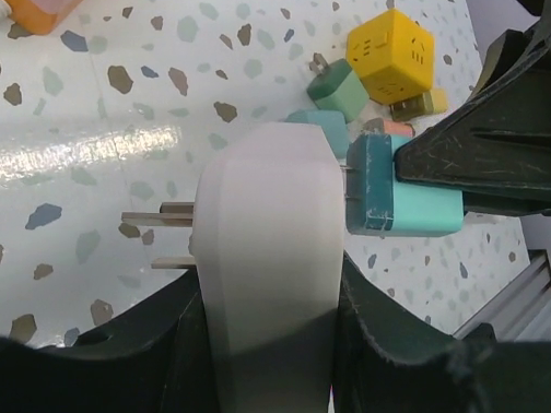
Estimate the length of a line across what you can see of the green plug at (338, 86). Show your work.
Actual span ≈ 5.2 cm
Edge pixels: (316, 76), (367, 100)
Apparent span = √((367 − 316)² + (100 − 76)²) = 56 px
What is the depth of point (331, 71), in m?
0.36
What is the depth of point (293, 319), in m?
0.09
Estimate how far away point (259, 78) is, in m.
0.34
